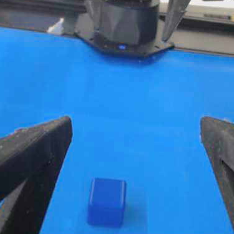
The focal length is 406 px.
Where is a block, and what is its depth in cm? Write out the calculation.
Pixel: (106, 201)
Edges: (104, 226), (108, 179)
Apparent size = √((108 - 104)² + (226 - 179)²) = 47 px
True size ≈ 5.2 cm
Depth = focal length · true size / apparent size = 406 · 5.2 / 47 = 44.9 cm
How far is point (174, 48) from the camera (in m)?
0.809
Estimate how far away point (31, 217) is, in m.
0.122
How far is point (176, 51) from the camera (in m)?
0.809
